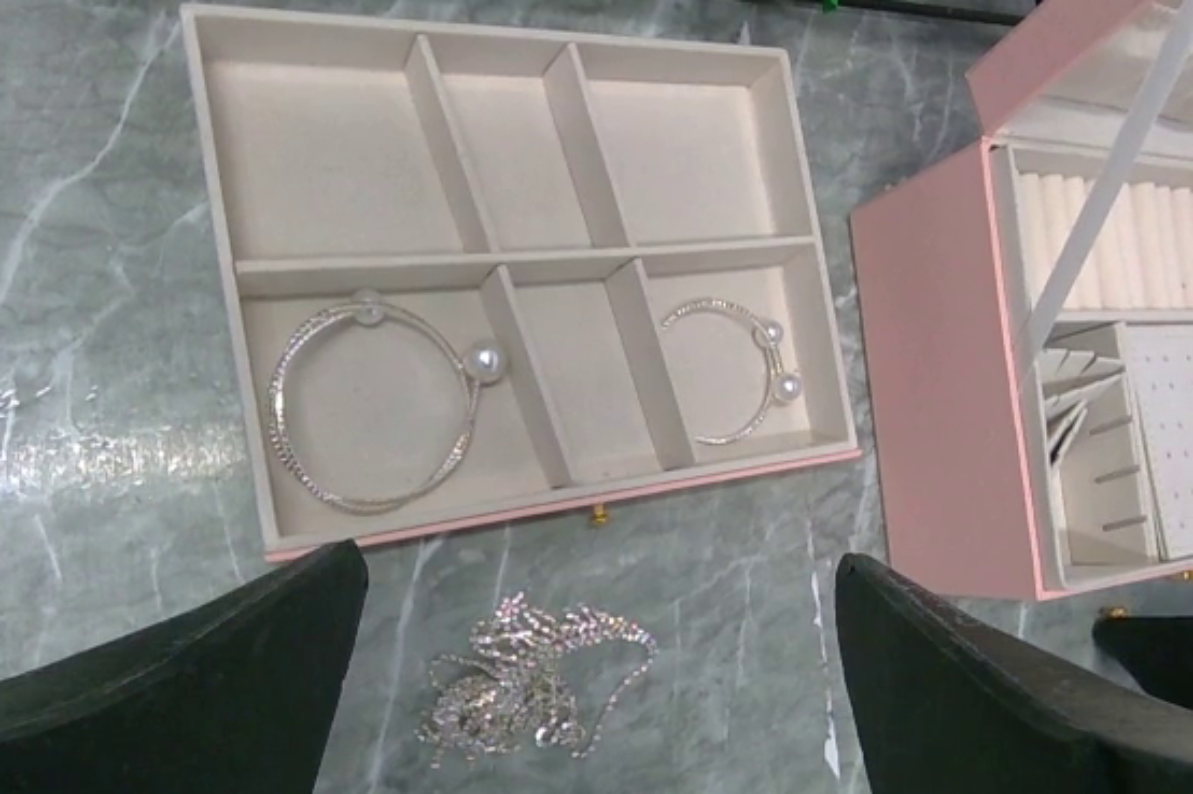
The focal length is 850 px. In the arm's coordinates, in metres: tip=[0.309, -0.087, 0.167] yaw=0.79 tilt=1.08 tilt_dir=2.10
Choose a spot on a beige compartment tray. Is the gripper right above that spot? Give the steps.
Beige compartment tray: at (507, 248)
Going straight down, the gripper lands at: (421, 576)
Offset right in the picture ≈ 0.025 m
Offset up in the picture ≈ 0.119 m
Picture right, in the arm's axes = (cos(yaw), sin(yaw)) = (cos(0.79), sin(0.79)) = (0.704, 0.710)
Picture up, in the arm's axes = (-sin(yaw), cos(yaw)) = (-0.710, 0.704)
Move = offset right × picture right + offset up × picture up = 0.025 × (0.704, 0.710) + 0.119 × (-0.710, 0.704) = (-0.067, 0.102) m
Target = tip + move = (0.309, -0.087) + (-0.067, 0.102) = (0.242, 0.015) m
Length of the move = √((-0.067)² + 0.102²) = 0.122 m
Lined up (within 0.02 m)? 0.122 ≥ 0.02, so no
